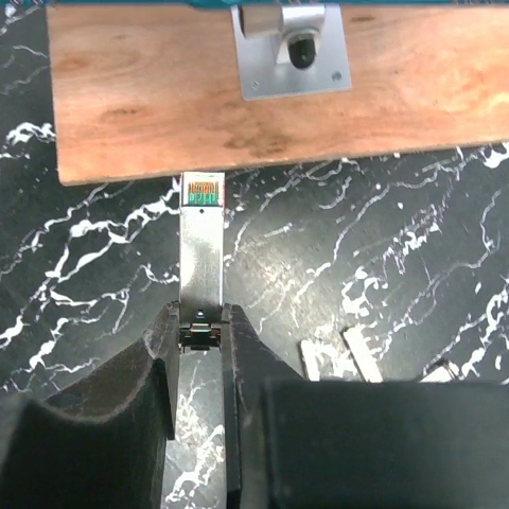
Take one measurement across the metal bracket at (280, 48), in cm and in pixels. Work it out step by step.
Real size ≈ 9.9 cm
Opposite edges: (236, 53), (345, 42)
Size in the image = √((345 - 236)² + (53 - 42)²) = 110 px
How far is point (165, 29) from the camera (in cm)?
41.9
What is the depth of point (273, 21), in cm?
35.9
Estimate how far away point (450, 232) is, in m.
0.42
